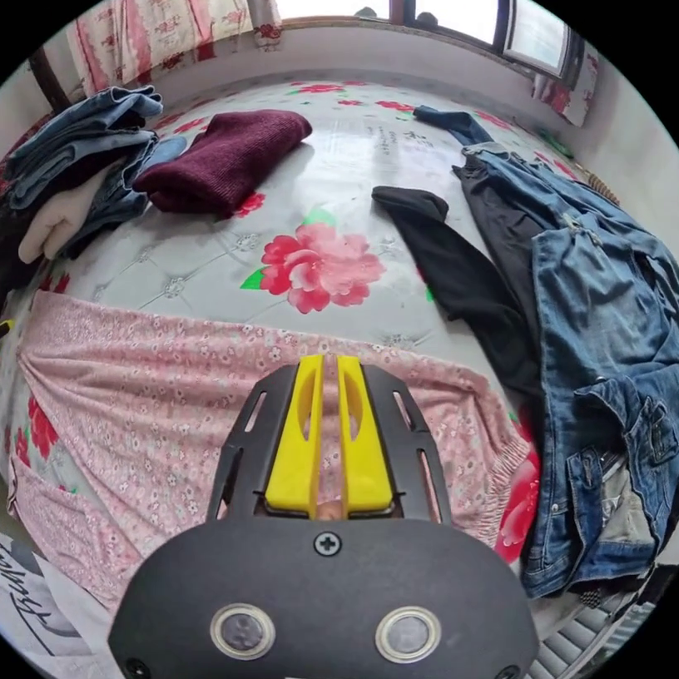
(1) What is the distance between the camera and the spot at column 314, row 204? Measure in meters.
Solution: roughly 0.312 m
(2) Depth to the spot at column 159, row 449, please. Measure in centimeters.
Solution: roughly 17.4 cm
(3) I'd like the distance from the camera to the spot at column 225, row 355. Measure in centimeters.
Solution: roughly 21.6 cm
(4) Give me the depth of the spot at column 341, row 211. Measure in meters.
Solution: roughly 0.306 m
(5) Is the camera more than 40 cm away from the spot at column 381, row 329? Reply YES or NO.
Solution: NO
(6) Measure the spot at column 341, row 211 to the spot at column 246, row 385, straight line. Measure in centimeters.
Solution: roughly 26.0 cm
